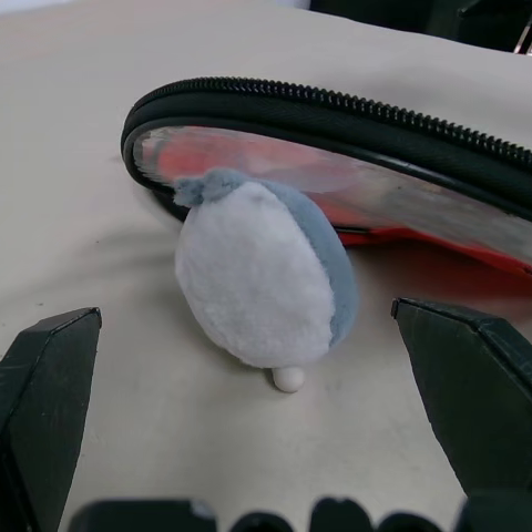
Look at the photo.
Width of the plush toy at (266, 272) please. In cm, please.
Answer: The plush toy at (266, 272): about 8 cm.
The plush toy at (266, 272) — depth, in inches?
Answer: Estimated at 6 in.
